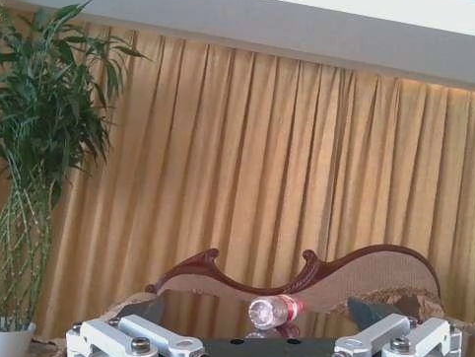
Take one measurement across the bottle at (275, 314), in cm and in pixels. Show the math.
Real size: about 5.7 cm
Endpoints: (274, 296), (277, 326)
Apparent size = sqrt((277 - 274)^2 + (326 - 296)^2) = 30 px
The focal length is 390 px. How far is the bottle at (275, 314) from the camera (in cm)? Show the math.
Depth = focal length * real size / apparent size = 390 * 5.7 / 30 = 74.1 cm
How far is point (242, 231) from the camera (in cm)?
277.4
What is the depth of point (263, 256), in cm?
277.7
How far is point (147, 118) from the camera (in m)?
2.791
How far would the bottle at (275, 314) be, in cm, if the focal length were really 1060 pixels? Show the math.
Depth = focal length * real size / apparent size = 1060 * 5.7 / 30 = 201.4 cm
